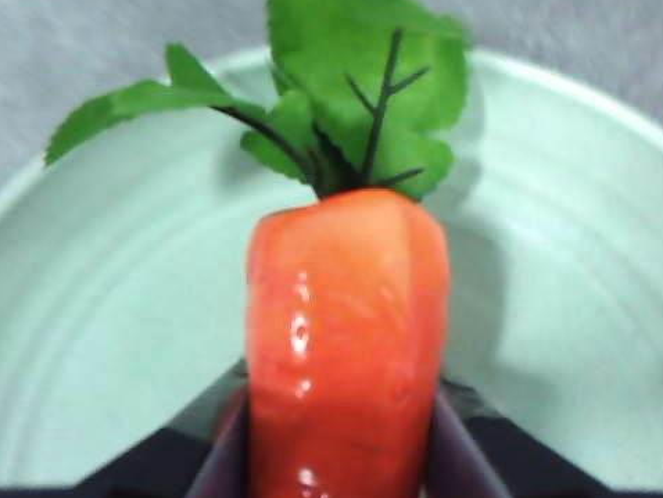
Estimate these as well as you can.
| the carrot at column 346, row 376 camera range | 9.7 cm |
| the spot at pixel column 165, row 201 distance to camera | 16.6 cm |
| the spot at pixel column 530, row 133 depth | 13.4 cm |
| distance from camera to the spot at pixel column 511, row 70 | 12.9 cm |
